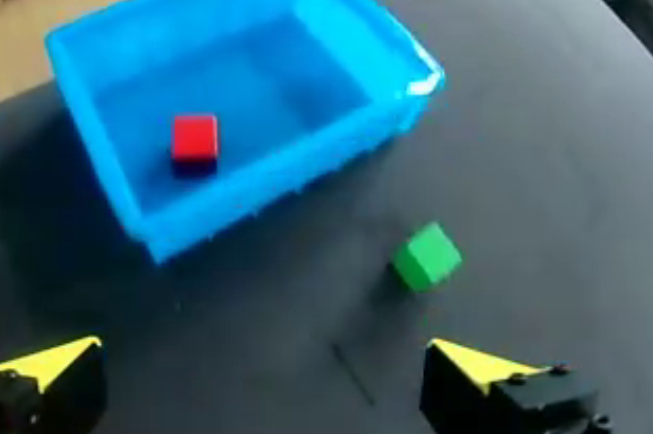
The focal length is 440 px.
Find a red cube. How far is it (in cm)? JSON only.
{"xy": [192, 131], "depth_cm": 28.2}
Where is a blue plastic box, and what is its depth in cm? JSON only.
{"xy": [272, 43], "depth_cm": 36.8}
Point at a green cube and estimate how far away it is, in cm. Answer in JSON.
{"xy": [426, 258], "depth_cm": 26.1}
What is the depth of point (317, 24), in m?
0.370
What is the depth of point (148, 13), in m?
0.298
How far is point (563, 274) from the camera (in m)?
0.293
